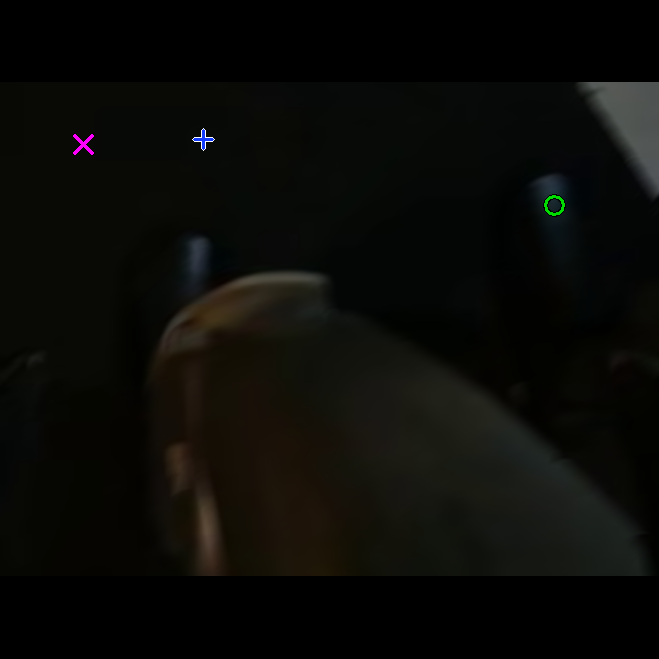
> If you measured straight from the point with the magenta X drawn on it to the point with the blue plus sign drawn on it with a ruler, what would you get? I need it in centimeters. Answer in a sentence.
Taking depth into account, the point with the magenta X drawn on it and the point with the blue plus sign drawn on it are 7.7 cm apart.
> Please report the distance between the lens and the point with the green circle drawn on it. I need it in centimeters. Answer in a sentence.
From the viewpoint of this photo, the point with the green circle drawn on it is 63.4 cm away.
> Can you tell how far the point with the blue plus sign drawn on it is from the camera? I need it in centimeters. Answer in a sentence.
The point with the blue plus sign drawn on it has a depth from the camera of 60.1 cm.
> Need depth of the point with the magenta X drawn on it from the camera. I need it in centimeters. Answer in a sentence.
Seen from the camera, the point with the magenta X drawn on it lies at a depth of 58.7 cm.
